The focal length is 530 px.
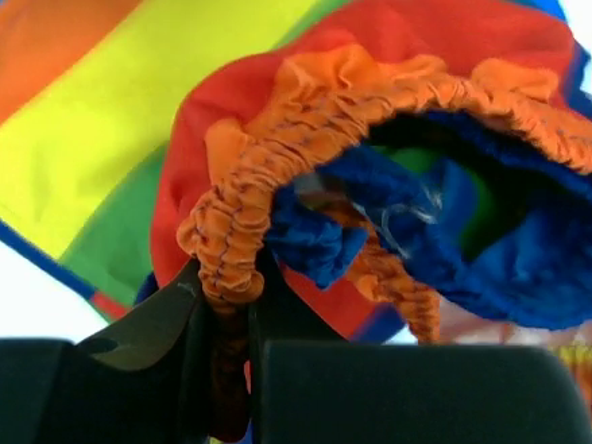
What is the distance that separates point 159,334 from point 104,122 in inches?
8.86

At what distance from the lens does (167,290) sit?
0.101 meters

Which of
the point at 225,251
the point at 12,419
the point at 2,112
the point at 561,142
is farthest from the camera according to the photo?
the point at 2,112

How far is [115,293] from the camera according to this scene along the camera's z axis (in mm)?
301

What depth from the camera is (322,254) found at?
141mm

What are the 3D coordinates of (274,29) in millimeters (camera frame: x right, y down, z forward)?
(-12, -104, 278)

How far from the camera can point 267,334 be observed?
0.082 meters

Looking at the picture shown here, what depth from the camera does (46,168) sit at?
277 millimetres

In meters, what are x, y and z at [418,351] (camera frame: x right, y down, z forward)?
(0.008, 0.008, 0.036)

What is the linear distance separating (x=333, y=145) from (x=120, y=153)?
0.206m

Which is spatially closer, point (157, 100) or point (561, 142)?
point (561, 142)

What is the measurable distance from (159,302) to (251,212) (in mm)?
24

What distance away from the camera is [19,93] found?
26.6cm

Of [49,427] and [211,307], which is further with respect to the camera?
[211,307]

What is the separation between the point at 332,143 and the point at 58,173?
8.77 inches

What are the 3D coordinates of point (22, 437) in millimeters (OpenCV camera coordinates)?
(-16, 12, 30)

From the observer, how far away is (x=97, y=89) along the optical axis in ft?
0.895

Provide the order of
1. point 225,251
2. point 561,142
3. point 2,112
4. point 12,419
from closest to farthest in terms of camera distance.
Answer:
point 12,419, point 225,251, point 561,142, point 2,112

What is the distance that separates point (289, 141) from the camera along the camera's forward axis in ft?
0.340

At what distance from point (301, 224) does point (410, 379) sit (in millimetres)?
101

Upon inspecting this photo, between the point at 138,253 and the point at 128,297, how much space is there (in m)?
0.028

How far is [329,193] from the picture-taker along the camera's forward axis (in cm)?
14.4

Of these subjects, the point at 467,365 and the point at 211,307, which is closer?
the point at 467,365
